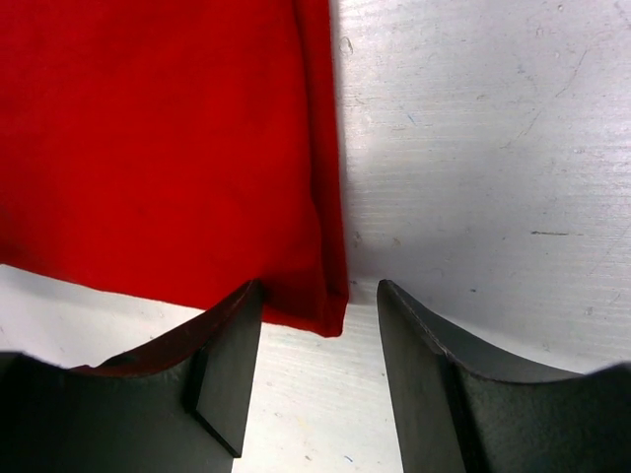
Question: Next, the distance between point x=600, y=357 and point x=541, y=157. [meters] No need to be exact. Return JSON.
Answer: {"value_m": 0.07}

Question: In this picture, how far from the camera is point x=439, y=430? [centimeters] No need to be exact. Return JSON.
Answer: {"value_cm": 7}

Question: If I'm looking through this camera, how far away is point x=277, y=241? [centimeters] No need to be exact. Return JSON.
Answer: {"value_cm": 15}

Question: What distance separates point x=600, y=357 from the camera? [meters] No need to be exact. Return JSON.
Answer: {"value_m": 0.13}

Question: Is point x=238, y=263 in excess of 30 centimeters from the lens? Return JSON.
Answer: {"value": false}

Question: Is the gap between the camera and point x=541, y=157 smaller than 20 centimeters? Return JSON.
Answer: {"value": true}

